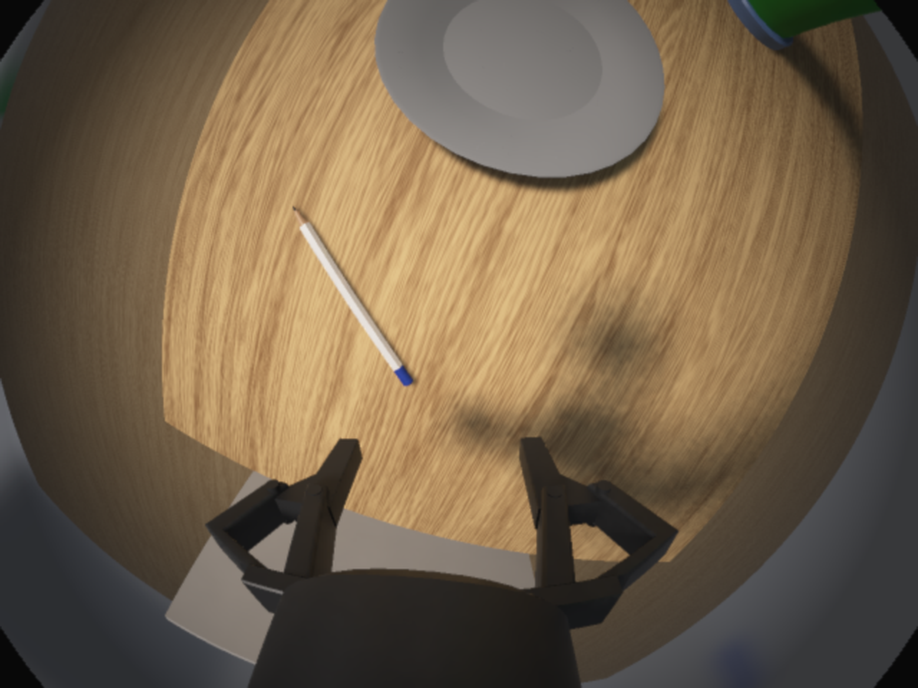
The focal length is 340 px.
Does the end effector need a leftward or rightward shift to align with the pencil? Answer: Left!
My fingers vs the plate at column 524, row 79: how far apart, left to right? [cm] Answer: Looks like 4.6 cm to the right.
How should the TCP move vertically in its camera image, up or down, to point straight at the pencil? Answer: Up, in the camera frame.
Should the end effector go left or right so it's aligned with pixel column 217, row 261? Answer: My answer: left.
